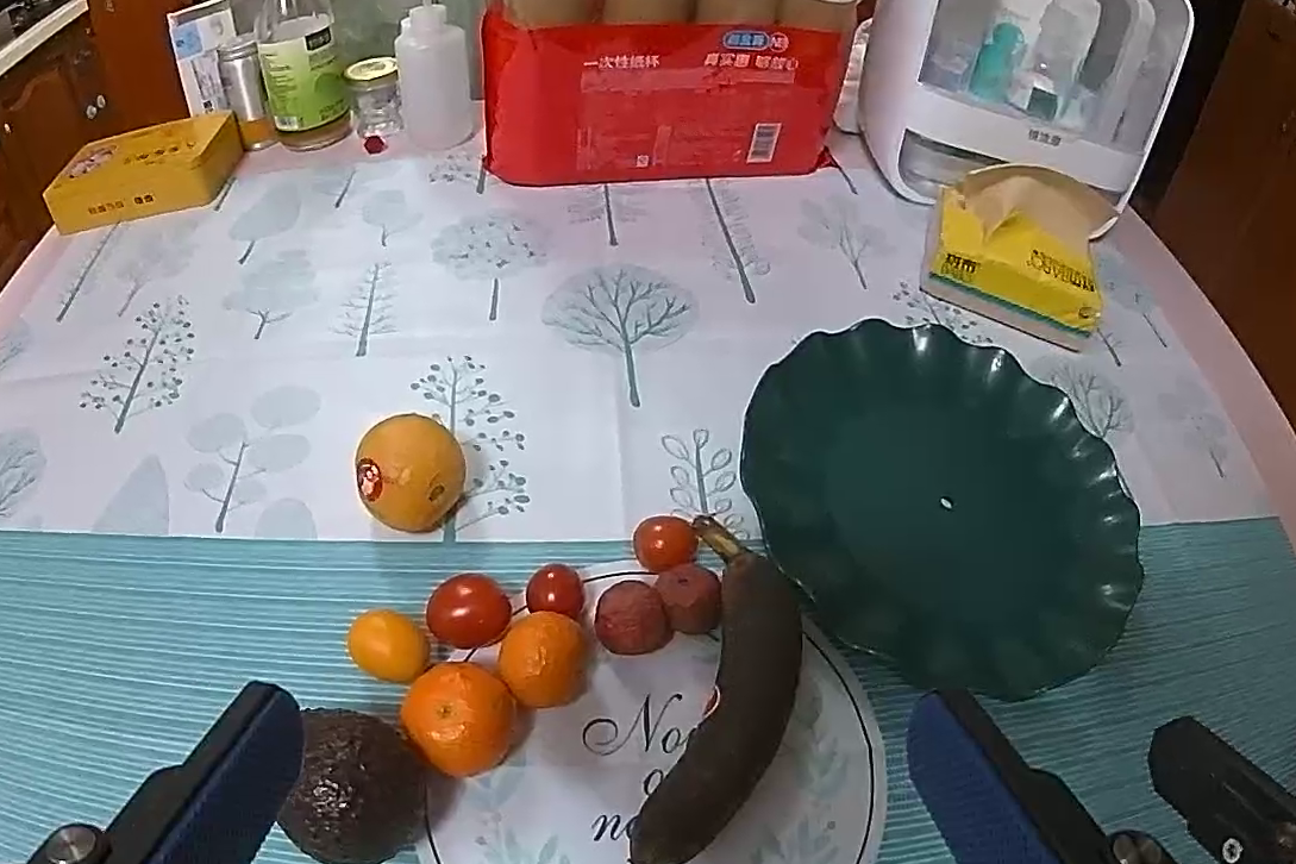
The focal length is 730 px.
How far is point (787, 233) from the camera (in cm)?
50.3
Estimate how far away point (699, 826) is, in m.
0.244
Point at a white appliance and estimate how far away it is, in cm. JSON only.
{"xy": [960, 94], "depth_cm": 44.8}
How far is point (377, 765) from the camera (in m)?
0.232
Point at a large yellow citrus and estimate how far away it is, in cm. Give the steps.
Position in the image: (406, 455)
Endpoints: (409, 414), (409, 531)
Size in the image = 531 - 414 = 117 px
Actual size ≈ 5.3 cm
Distance from the camera = focal length * actual size / size in the image = 730 * 5.3 / 117 = 33.1 cm
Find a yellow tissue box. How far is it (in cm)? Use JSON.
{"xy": [155, 170], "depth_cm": 49.2}
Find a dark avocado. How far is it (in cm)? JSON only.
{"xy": [352, 809], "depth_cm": 22.0}
